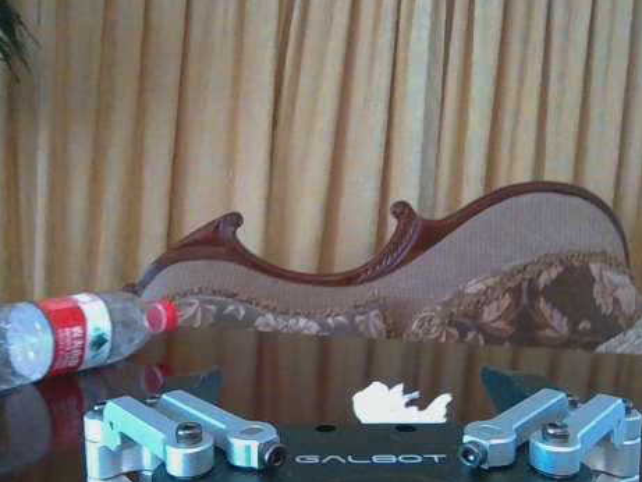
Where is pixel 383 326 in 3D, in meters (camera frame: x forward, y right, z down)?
(1.637, 0.189, 0.256)

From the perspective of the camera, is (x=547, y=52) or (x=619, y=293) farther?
(x=547, y=52)

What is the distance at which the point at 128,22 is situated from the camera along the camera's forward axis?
2.230m

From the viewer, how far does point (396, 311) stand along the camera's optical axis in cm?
168.7

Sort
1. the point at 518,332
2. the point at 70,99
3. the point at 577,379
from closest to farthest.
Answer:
1. the point at 577,379
2. the point at 518,332
3. the point at 70,99

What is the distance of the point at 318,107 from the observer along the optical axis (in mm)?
2305

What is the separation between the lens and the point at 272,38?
88.10 inches

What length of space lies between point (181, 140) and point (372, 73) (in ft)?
2.759

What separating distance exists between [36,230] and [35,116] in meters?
0.463

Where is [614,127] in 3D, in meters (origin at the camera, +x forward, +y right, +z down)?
(2.388, 1.288, -0.497)

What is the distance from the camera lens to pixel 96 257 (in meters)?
2.316

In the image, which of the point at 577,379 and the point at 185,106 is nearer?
the point at 577,379

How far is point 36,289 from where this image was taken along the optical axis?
2.230 metres

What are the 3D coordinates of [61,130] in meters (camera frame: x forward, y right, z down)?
(2.245, -1.053, -0.451)

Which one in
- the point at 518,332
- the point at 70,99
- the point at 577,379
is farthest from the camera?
the point at 70,99

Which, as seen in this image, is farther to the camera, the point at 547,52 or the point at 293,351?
the point at 547,52

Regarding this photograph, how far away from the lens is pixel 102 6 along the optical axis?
221.8cm

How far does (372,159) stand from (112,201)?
3.589 ft

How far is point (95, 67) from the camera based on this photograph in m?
2.235

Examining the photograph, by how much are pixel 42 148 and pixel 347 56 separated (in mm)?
1301

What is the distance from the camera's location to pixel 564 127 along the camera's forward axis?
7.864ft

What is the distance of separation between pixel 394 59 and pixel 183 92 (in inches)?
35.04

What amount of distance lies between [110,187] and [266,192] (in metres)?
0.642
